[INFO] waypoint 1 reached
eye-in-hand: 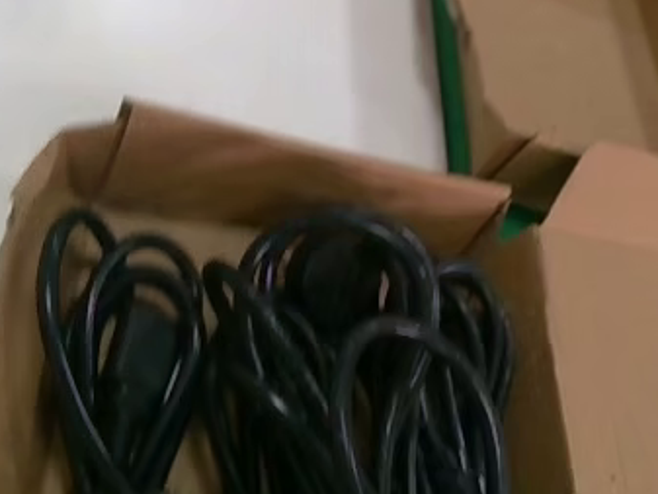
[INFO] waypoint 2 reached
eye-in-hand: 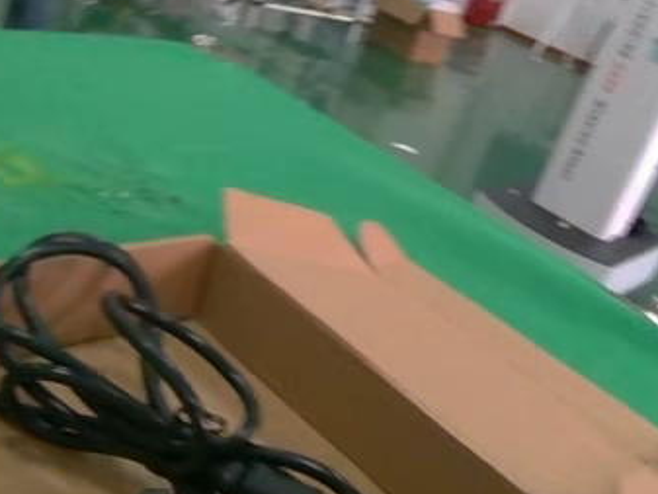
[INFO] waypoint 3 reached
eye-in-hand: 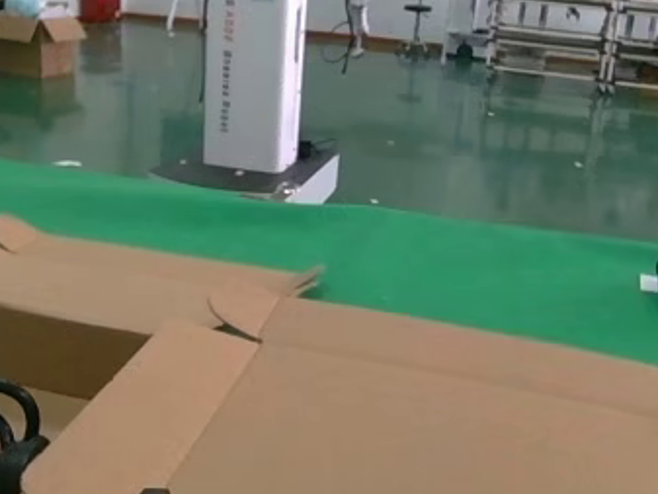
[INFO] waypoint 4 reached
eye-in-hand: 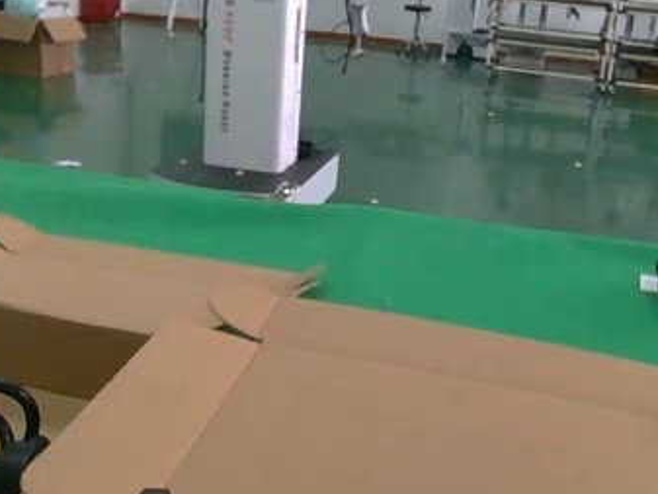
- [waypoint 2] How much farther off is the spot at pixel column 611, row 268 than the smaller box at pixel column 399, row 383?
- Approximately 184.8 cm.
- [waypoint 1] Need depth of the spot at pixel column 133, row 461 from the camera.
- I'd say 26.6 cm.
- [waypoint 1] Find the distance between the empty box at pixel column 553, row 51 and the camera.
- 49.4 cm.
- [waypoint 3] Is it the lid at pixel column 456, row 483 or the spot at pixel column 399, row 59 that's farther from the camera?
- The spot at pixel column 399, row 59 is further.
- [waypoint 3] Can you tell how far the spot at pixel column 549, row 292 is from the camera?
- 65.8 cm from the camera.
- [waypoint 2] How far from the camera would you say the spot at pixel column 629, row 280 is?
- Approximately 243.1 cm.
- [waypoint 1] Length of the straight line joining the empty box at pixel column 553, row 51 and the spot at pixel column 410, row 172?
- Approximately 22.1 cm.
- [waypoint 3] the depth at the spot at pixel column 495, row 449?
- It's roughly 36.2 cm from the lens.
